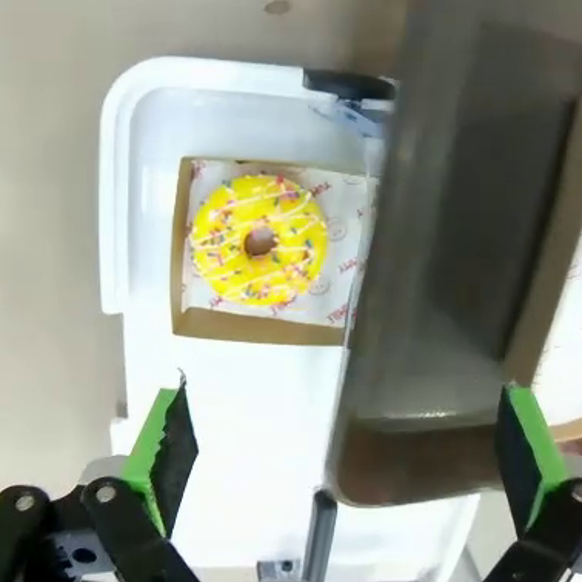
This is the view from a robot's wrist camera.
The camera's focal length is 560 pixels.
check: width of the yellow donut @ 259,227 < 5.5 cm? No
